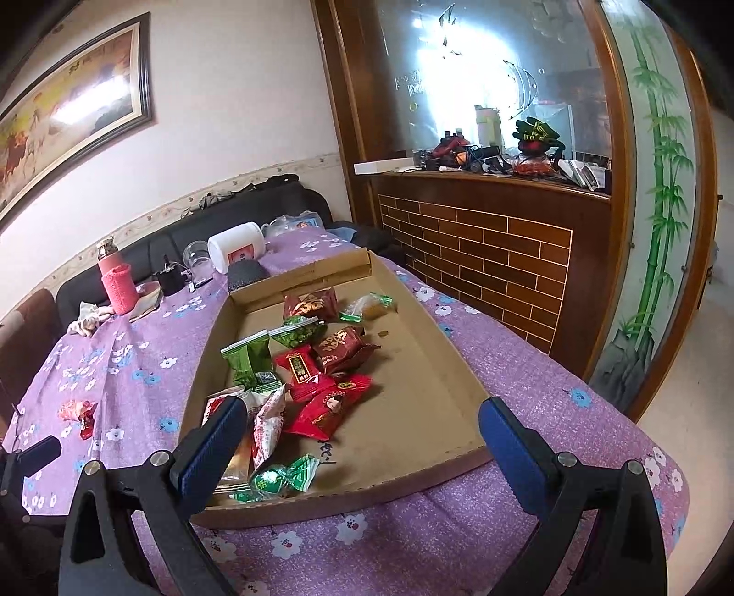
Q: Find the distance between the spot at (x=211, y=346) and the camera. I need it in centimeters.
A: Around 26.8cm.
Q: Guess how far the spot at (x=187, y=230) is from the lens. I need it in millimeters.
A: Roughly 1302mm.
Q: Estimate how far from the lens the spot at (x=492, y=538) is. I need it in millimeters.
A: About 109mm.
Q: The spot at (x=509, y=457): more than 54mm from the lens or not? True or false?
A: true
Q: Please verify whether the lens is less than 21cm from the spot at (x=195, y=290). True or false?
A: false
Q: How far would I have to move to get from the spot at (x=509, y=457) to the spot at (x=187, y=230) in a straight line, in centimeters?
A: The distance is about 168.0cm.
